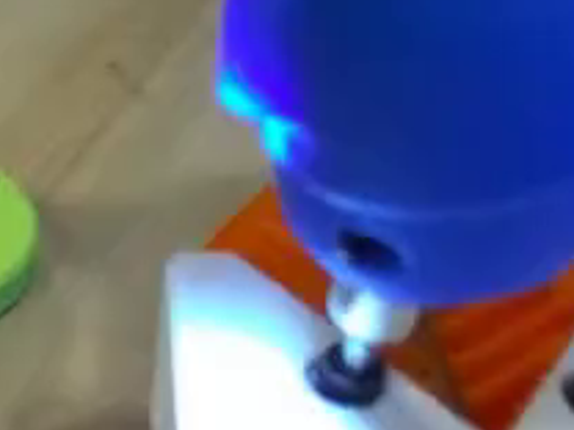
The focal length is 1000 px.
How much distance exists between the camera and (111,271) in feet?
1.317

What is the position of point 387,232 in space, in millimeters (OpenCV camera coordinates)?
(10, 2, 102)

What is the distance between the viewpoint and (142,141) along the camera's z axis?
1.549ft

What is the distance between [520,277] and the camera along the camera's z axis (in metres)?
0.107

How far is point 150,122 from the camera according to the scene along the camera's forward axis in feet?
1.600

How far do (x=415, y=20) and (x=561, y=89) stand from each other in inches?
0.69

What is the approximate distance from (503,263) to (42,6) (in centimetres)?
49.1

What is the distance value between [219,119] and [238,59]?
0.405m

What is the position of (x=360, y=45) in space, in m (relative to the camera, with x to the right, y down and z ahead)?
(0.008, -0.018, 0.110)

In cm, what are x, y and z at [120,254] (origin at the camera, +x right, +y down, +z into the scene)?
(-6.8, 1.7, 41.0)

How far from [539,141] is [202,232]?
322 mm

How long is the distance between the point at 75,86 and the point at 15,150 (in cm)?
6.4

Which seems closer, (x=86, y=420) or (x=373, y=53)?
(x=373, y=53)

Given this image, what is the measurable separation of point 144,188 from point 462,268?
1.155 ft

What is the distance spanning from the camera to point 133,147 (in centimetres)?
46.9

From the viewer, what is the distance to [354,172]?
9.8cm

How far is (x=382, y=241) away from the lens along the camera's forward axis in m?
0.105

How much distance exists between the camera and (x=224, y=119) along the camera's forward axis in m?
0.502

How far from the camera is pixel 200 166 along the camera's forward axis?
1.537 ft
